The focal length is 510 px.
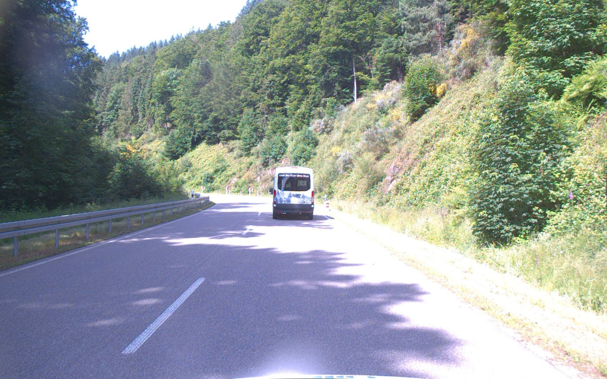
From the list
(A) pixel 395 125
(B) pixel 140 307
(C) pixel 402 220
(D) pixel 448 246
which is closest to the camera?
(B) pixel 140 307

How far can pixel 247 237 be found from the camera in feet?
51.0

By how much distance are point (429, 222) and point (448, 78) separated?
28.8 meters

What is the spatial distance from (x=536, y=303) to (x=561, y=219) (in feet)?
18.0

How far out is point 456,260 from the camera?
34.8 feet

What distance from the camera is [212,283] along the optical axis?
26.9 ft

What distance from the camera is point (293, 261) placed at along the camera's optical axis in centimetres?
1060

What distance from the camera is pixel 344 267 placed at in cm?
987

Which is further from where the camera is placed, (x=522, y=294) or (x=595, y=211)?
(x=595, y=211)

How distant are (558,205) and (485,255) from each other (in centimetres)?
214

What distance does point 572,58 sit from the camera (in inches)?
711

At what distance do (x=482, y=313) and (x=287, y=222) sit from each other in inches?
636

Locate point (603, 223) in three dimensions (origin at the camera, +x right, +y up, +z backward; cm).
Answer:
(577, -69, -997)

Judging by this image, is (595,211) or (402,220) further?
(402,220)

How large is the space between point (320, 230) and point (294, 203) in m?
5.04

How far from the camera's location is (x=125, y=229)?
18425mm

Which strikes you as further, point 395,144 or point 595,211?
point 395,144

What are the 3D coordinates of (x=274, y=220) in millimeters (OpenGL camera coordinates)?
(-1575, -1522, -23722)

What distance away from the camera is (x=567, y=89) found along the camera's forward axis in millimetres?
16839

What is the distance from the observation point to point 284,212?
934 inches

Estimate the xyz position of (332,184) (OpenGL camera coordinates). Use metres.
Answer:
(2.63, 0.18, -55.56)

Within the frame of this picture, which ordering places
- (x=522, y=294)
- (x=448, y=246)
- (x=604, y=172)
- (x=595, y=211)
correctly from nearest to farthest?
(x=522, y=294) < (x=595, y=211) < (x=604, y=172) < (x=448, y=246)

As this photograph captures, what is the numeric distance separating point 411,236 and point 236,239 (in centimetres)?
572
